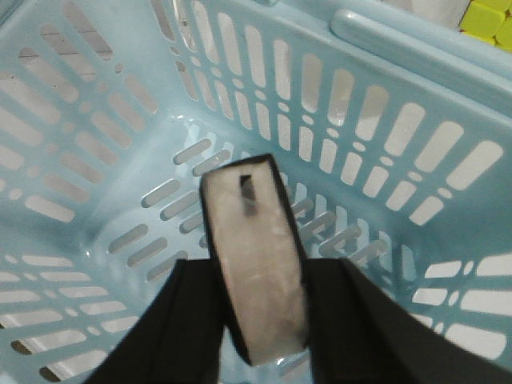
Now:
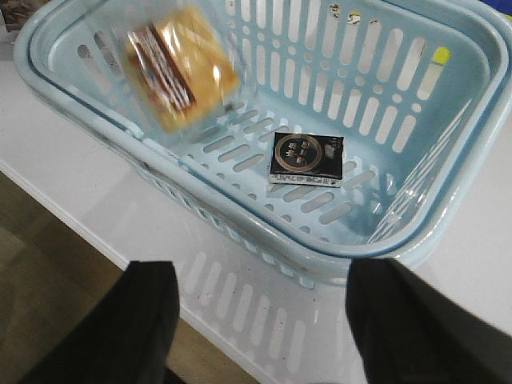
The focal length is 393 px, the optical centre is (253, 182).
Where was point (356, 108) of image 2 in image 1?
[357, 170]
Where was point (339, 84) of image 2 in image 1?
[331, 142]
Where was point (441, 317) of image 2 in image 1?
on the gripper
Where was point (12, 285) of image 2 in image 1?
hidden
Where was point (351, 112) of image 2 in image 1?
[350, 172]
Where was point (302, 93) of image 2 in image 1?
[283, 139]
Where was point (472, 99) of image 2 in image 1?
out of view
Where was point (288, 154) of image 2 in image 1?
hidden
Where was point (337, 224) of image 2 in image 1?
hidden
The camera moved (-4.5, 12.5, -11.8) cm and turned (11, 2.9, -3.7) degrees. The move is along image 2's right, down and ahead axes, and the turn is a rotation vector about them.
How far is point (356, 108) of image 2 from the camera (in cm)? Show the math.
Match in image 1: (357, 170)
Lens distortion: small
With the camera's turn undone = (357, 170) rotated by (-11, -2.9, 3.7) degrees = (335, 252)
Shift in y = 252 - 108 = 144 px
Pixels from centre = 252 - 182 = 70 px
Depth = (focal length * move down - pixels from centre * move ahead) / shift = (393 * 12.5 - 70 * (-11.8)) / 144 = (4912.5 - (-826)) / 144 = 5738.5 / 144 = 39.9 cm
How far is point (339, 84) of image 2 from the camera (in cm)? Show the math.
Match in image 1: (331, 142)
Lens distortion: small
With the camera's turn undone = (331, 142) rotated by (-11, -2.9, 3.7) degrees = (310, 222)
Shift in y = 222 - 84 = 138 px
Pixels from centre = 222 - 182 = 40 px
Depth = (focal length * move down - pixels from centre * move ahead) / shift = (393 * 12.5 - 40 * (-11.8)) / 138 = (4912.5 - (-472)) / 138 = 5384.5 / 138 = 39.0 cm
